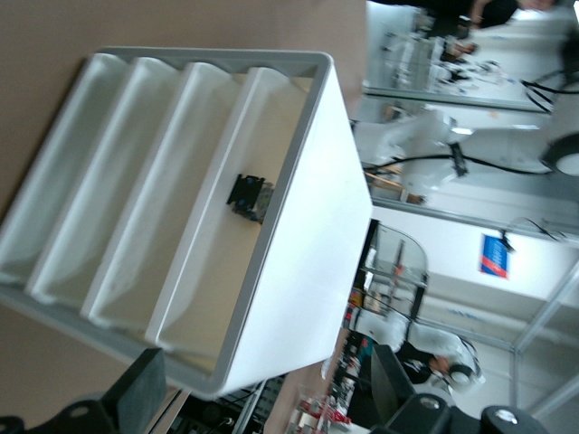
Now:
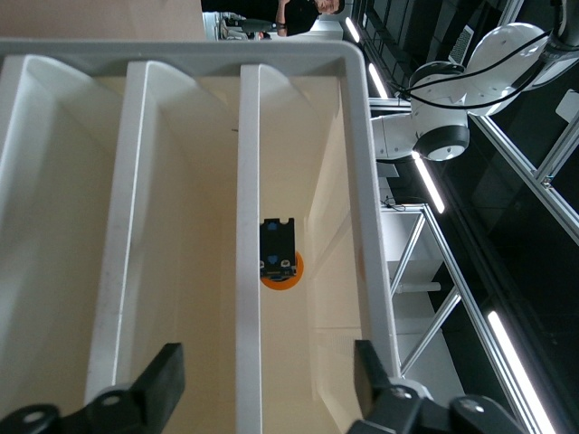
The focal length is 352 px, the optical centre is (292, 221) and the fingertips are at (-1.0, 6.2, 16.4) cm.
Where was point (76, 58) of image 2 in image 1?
[173, 59]
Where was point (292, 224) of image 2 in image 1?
[261, 182]
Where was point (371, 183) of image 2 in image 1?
[295, 157]
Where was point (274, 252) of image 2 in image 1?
[244, 198]
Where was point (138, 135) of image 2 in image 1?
[181, 107]
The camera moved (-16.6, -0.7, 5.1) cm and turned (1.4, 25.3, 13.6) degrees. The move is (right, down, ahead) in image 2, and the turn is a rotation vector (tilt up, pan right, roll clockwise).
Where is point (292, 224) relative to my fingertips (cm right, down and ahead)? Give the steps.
In image 1: (261, 182)
Lens distortion: small
Corrected for the turn = (261, 182) rotated by (-1.4, -25.3, -13.6) degrees = (79, 216)
Parallax in x = 79 − 292 = -213 px
Pixels from centre = 79 − 292 = -213 px
Depth = (focal length × move right − pixels from centre × move ahead) / parallax = (352 × (-16.6) − (-213) × 5.1) / (-213) = (-5843.2 − (-1086.3)) / (-213) = -4756.9 / (-213) = 22.3 cm
Right of the camera = (x − centre x) × depth / focal length = (292 − 292) × 22.3 / 352 = 0.0 cm
Down from the camera = (y − centre y) × depth / focal length = (224 − 221) × 22.3 / 352 = 0.2 cm
Offset = (right, down, depth) − fingertips = (0.0, 0.2, 22.3) − (-1.0, 6.2, 16.4) = (1.0, -6.0, 5.9) cm
Would the fingertips close on that exact spot? no
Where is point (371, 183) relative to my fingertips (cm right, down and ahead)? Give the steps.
In image 1: (295, 157)
Lens distortion: small
Corrected for the turn = (295, 157) rotated by (-1.4, -25.3, -13.6) degrees = (114, 180)
Parallax in x = 114 − 371 = -257 px
Pixels from centre = 114 − 292 = -178 px
Depth = (focal length × move right − pixels from centre × move ahead) / parallax = (352 × (-16.6) − (-178) × 5.1) / (-257) = (-5843.2 − (-907.8)) / (-257) = -4935.4 / (-257) = 19.2 cm
Right of the camera = (x − centre x) × depth / focal length = (371 − 292) × 19.2 / 352 = 4.3 cm
Down from the camera = (y − centre y) × depth / focal length = (183 − 221) × 19.2 / 352 = -2.1 cm
Offset = (right, down, depth) − fingertips = (4.3, -2.1, 19.2) − (-1.0, 6.2, 16.4) = (5.3, -8.3, 2.8) cm
Would the fingertips close on that exact spot? no
